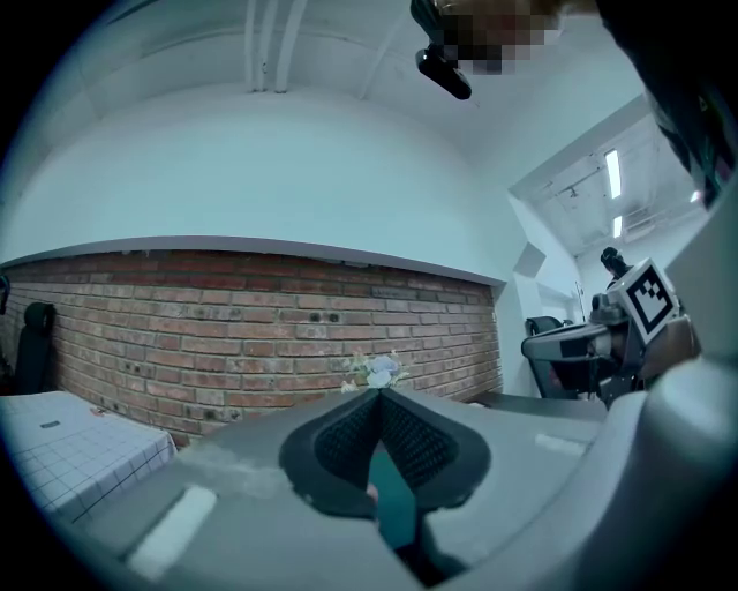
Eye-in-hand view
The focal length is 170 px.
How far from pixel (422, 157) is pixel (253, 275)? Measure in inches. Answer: approximately 46.3 inches
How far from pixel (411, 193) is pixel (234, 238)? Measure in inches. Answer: approximately 30.2 inches
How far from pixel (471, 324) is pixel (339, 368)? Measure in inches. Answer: approximately 29.2 inches
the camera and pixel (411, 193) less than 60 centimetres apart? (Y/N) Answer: N
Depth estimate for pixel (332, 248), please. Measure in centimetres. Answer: approximately 55.9 centimetres
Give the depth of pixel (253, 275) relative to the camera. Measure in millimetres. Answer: approximately 546 millimetres
